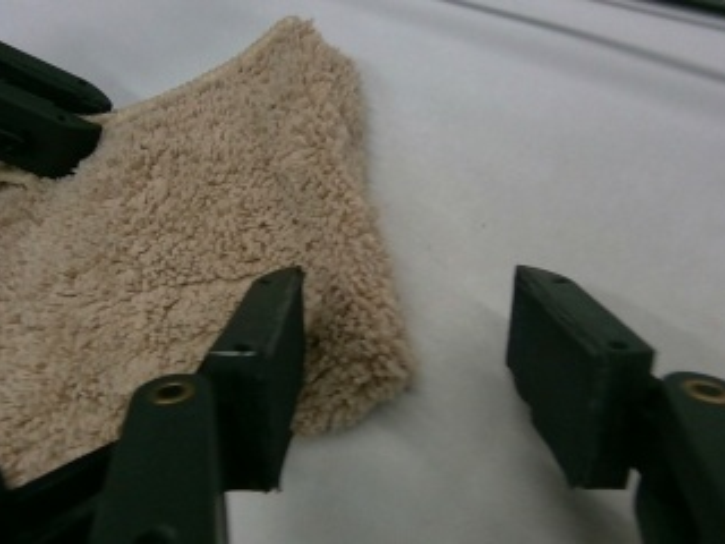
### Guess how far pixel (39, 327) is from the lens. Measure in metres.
about 0.114 metres

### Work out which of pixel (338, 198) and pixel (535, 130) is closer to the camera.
pixel (338, 198)

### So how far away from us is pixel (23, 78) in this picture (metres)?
about 0.160 metres

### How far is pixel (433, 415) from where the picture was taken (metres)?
about 0.110 metres

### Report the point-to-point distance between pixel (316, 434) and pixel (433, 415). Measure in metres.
about 0.026 metres

